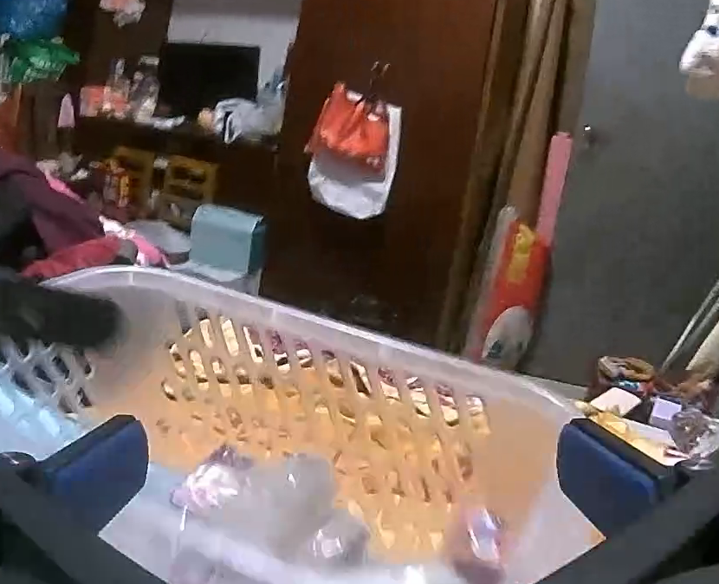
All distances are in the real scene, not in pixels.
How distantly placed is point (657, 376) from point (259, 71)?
7.655 ft

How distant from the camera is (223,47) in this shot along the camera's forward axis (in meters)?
2.90

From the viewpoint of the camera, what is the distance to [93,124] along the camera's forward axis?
2.92 metres

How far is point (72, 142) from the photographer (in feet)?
9.72

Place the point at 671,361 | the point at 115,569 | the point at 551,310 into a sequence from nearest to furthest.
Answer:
1. the point at 115,569
2. the point at 671,361
3. the point at 551,310

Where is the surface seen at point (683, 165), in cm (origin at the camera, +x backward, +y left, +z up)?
(-228.3, -127.4, 48.9)

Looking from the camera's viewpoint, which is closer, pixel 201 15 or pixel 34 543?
pixel 34 543

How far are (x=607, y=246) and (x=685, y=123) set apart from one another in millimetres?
592

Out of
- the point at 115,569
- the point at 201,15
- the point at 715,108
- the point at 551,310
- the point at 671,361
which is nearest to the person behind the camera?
the point at 115,569

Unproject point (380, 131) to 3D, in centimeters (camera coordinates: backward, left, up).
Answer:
(-233.0, -7.8, 59.0)

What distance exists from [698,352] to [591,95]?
1.23 meters

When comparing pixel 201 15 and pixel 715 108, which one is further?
pixel 201 15

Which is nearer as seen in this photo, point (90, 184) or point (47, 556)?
point (47, 556)

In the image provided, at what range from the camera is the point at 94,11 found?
2.84 metres

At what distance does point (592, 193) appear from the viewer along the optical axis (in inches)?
95.96

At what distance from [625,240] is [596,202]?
193mm

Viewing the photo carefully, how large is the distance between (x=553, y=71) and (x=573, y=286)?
88.2 centimetres

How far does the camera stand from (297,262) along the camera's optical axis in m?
2.62

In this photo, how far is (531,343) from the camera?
8.578 feet

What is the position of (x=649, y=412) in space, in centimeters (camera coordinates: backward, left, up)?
(-132.0, -64.3, -27.3)

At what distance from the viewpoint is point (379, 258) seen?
248.0 centimetres

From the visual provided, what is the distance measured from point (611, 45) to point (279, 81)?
1529mm

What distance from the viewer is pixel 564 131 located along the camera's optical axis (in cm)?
249.3
